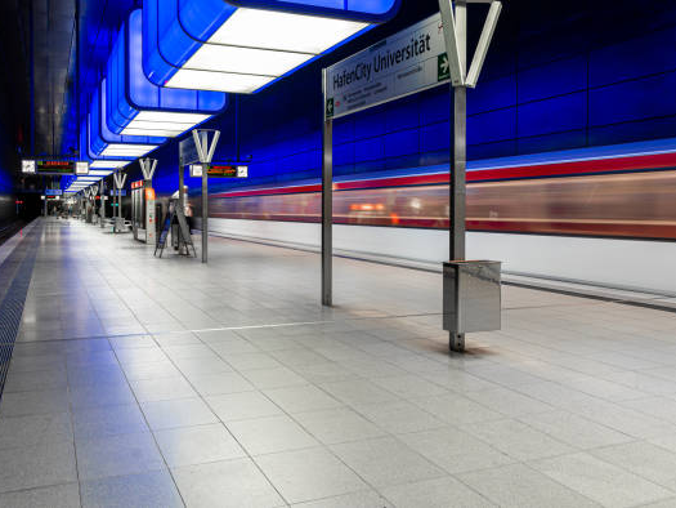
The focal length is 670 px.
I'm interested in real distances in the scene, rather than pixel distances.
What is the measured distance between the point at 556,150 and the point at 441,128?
12.9 ft

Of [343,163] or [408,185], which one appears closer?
[408,185]

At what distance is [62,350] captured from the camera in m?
6.25

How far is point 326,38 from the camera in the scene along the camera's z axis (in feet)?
36.0

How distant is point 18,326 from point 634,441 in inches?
252

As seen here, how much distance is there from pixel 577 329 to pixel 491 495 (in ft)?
15.5

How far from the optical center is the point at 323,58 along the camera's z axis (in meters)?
22.0

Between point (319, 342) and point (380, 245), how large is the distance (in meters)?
11.5

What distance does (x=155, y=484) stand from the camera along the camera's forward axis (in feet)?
10.5

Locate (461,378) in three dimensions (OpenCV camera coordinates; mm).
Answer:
(971, 975, 5223)

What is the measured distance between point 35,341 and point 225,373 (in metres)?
2.43

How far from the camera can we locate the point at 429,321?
25.9 ft

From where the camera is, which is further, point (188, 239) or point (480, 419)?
point (188, 239)

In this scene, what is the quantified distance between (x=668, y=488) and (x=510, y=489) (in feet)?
2.47

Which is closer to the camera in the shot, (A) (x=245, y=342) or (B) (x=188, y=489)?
(B) (x=188, y=489)

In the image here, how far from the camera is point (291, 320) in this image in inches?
314

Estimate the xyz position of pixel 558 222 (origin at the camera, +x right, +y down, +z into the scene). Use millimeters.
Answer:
(3910, -560, 11763)

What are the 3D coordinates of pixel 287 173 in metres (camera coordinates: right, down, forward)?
(-1.94, -3.11, 25.91)

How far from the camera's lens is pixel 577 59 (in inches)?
461

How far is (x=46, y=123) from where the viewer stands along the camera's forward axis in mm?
47064

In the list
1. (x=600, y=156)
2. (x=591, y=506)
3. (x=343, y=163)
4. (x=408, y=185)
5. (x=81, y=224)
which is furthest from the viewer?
(x=81, y=224)

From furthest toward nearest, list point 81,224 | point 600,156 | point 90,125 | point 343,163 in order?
point 81,224
point 90,125
point 343,163
point 600,156

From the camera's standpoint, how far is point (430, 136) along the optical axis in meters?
16.1
